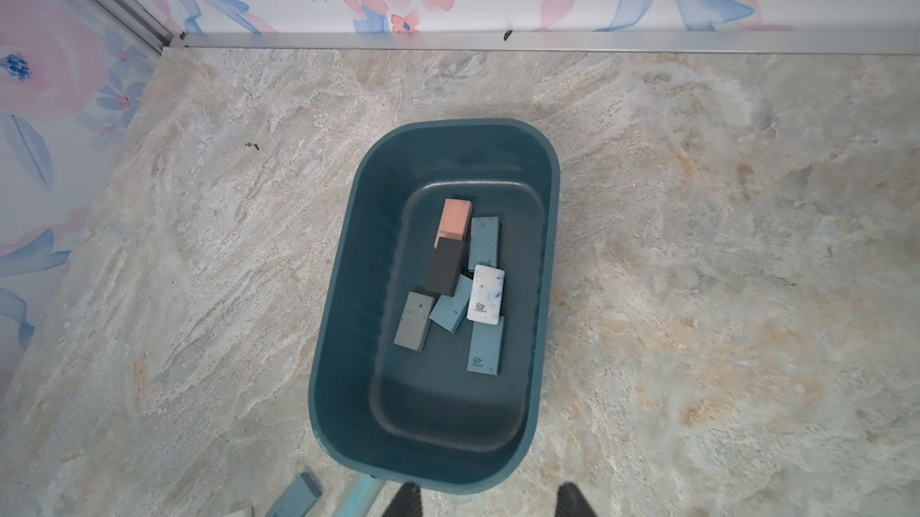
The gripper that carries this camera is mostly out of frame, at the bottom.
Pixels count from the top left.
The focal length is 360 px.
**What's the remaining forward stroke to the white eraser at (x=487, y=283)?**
About 20.4 cm.

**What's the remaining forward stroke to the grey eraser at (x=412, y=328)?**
About 20.1 cm.

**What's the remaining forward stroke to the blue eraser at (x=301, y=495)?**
About 13.6 cm.

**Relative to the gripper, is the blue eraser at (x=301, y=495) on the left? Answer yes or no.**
yes

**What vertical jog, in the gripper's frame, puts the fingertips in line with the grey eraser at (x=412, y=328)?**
For the arm to point straight at the grey eraser at (x=412, y=328), its up/down shift in the tool frame is 7.1 cm down.

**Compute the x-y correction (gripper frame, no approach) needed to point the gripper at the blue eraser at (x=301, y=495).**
The in-plane displacement from the gripper axis to the blue eraser at (x=301, y=495) amounts to 15.8 cm to the left and 18.3 cm down.

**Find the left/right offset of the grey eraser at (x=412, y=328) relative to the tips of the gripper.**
6.9 cm to the left to line up with the grey eraser at (x=412, y=328).

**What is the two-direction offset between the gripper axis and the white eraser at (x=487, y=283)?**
In the gripper's own frame, pointing the fingers straight at the white eraser at (x=487, y=283) calls for a shift of 0.5 cm to the left and 3.3 cm down.

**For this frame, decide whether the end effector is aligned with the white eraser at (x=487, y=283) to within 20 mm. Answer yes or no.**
no

